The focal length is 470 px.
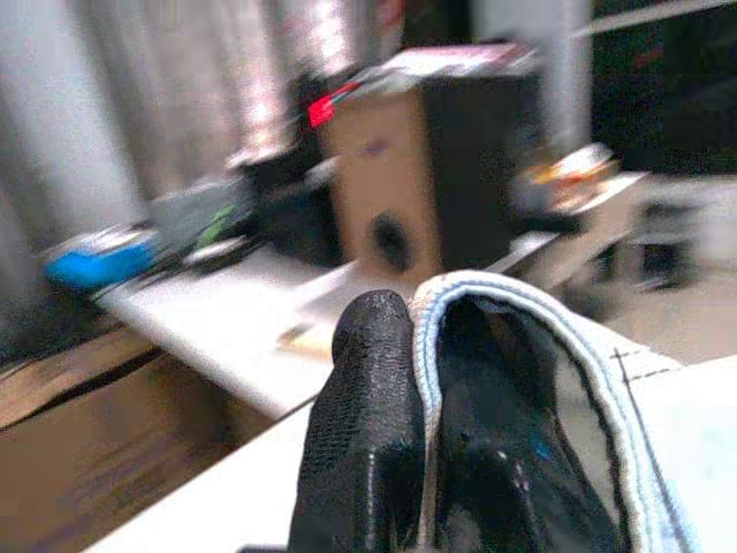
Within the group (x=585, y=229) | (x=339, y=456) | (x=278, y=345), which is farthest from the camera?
(x=585, y=229)

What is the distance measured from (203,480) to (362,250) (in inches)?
20.90

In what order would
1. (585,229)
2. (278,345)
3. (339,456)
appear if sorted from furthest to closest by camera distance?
(585,229), (278,345), (339,456)

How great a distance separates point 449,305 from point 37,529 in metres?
1.26

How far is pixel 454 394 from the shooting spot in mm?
65

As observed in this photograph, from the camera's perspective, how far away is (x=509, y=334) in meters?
0.08

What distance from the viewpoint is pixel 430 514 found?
6.5 centimetres

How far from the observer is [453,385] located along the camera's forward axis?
2.60 inches

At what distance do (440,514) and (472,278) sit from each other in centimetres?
3.5

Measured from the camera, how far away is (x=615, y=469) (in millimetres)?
62

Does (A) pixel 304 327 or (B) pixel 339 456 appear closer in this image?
(B) pixel 339 456

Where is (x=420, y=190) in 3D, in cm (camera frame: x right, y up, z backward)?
(8.9, 14.6, -78.4)

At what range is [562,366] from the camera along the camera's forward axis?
2.81 inches

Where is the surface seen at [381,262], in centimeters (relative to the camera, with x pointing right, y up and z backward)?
(2.6, 2.9, -89.6)

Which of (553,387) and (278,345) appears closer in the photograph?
(553,387)

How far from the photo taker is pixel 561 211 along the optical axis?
37.75 inches

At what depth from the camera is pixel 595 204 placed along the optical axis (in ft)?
3.50

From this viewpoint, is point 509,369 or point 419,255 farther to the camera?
point 419,255

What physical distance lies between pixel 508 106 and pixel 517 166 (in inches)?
4.42

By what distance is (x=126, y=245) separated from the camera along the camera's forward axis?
3.861 ft

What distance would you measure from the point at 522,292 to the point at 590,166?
1255 mm

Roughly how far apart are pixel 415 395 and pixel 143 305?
107.6cm

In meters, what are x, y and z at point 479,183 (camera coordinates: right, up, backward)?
(0.200, 0.168, -0.833)
